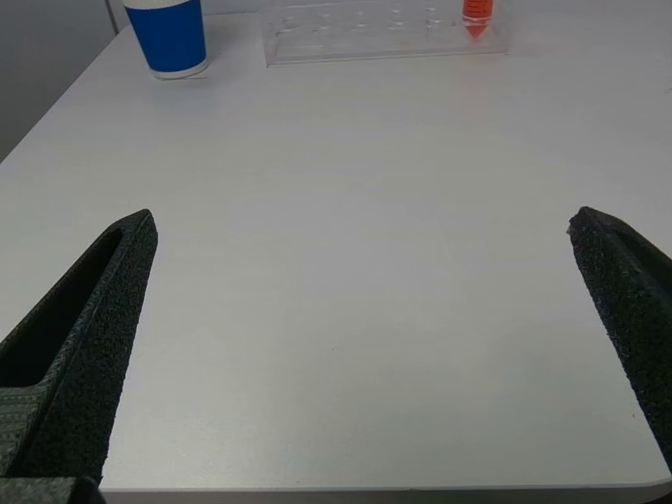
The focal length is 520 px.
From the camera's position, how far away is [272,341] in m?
0.263

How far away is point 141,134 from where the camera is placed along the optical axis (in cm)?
43.1

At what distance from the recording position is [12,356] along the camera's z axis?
7.8 cm

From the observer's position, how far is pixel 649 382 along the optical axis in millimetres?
91

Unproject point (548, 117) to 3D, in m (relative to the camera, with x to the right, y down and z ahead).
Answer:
(0.166, -0.106, 0.409)

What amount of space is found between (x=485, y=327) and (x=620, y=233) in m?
0.161

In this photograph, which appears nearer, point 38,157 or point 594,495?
point 594,495

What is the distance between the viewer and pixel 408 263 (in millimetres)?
298

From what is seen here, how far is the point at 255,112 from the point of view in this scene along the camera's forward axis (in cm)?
44.7

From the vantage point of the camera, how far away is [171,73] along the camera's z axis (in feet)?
1.668

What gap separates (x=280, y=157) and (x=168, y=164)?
0.281ft

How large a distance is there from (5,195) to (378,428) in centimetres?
32.5

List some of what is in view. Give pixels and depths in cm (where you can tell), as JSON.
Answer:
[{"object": "white table", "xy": [340, 194], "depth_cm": 35.0}, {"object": "clear acrylic rack", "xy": [364, 12]}]

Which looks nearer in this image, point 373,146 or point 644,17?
point 373,146

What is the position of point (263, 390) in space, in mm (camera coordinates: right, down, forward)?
(-34, 64, 242)

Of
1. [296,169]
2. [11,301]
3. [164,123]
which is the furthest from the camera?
[164,123]

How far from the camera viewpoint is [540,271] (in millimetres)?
286

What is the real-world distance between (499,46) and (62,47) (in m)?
0.615
